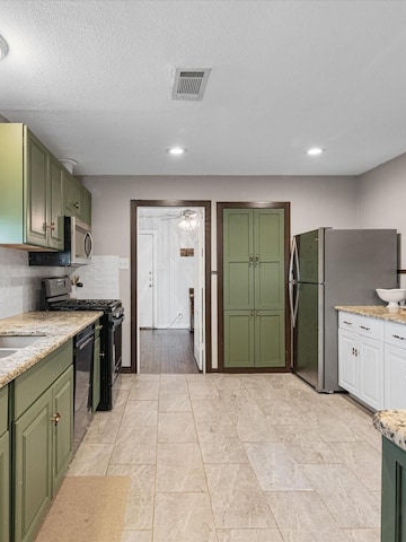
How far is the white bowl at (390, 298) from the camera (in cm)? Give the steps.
Endpoints: (375, 292), (405, 292)
Physical size ≈ 27.7 cm
Apparent size = 405 − 375 = 30 px
Focal length ≈ 380 px
Depth = focal length × physical size ÷ apparent size = 380 × 27.7 ÷ 30 = 350.9 cm
